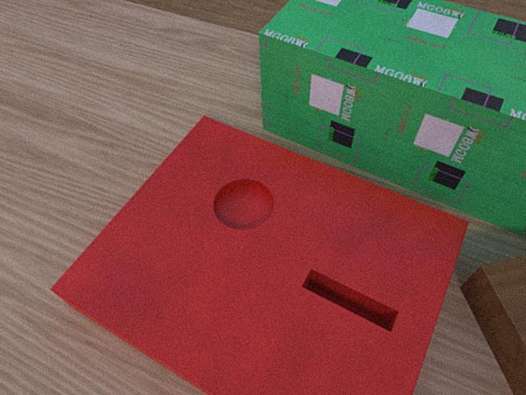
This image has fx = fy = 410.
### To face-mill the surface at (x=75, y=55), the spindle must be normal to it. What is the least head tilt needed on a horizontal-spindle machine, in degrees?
90°.

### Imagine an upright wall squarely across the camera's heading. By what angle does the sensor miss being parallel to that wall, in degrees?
56°.

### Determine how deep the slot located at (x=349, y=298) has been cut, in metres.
0.024m.

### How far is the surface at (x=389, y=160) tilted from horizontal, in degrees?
90°.

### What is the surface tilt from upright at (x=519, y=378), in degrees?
0°.

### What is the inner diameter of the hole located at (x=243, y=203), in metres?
0.039m.

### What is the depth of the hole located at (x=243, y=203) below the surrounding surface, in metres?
0.009m.

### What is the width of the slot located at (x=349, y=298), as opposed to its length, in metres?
0.012m.

